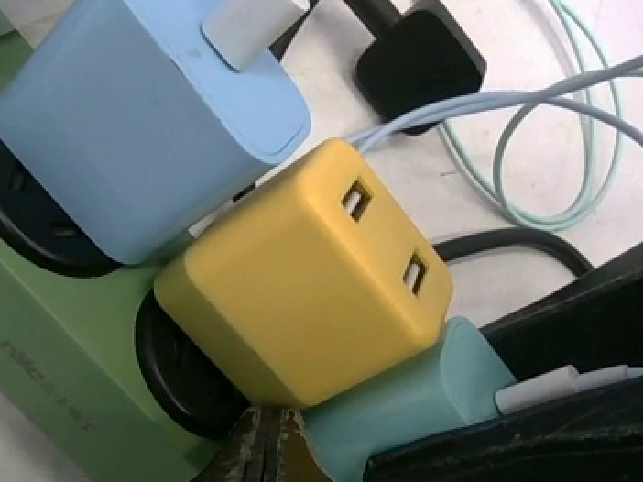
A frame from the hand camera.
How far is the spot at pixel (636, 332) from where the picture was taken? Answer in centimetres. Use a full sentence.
Measured from the camera, the spot at pixel (636, 332) is 14.6 cm away.

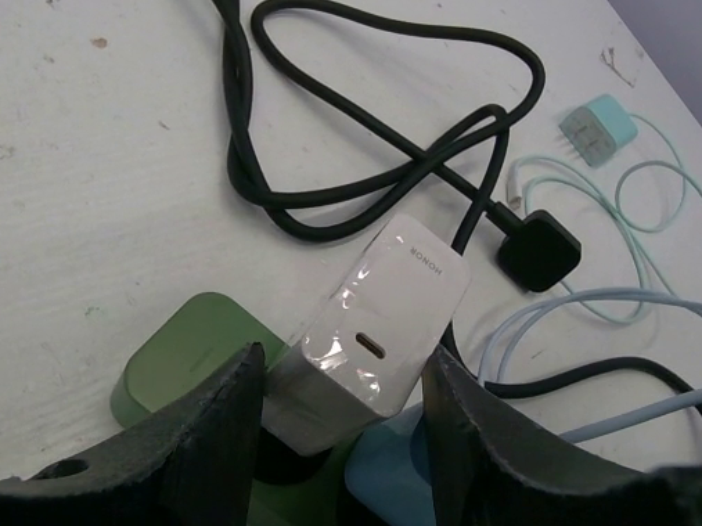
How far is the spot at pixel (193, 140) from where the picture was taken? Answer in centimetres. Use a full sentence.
Measured from the camera, the spot at pixel (193, 140) is 23.8 cm away.

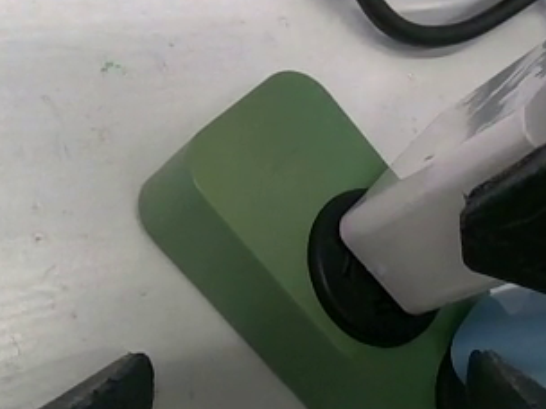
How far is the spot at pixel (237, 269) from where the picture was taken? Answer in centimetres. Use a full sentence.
Measured from the camera, the spot at pixel (237, 269) is 15.0 cm away.

